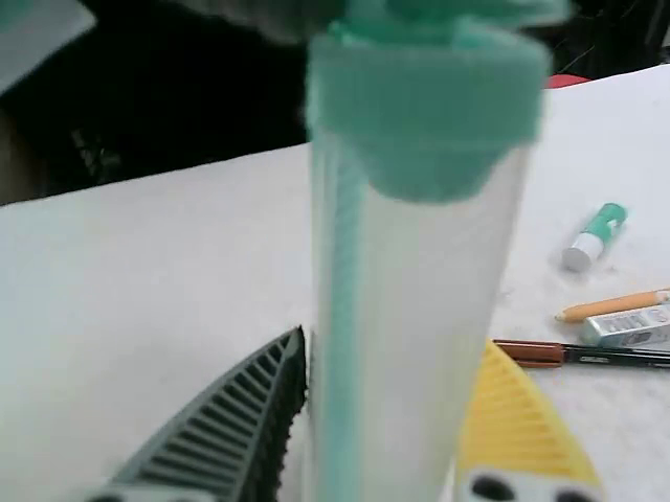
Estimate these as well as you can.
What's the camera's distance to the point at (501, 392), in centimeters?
10.5cm
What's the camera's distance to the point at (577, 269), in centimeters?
34.9cm
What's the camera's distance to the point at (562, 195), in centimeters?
41.7cm
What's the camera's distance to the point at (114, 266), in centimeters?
37.8cm
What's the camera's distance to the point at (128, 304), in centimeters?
34.6cm
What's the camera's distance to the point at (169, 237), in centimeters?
40.1cm
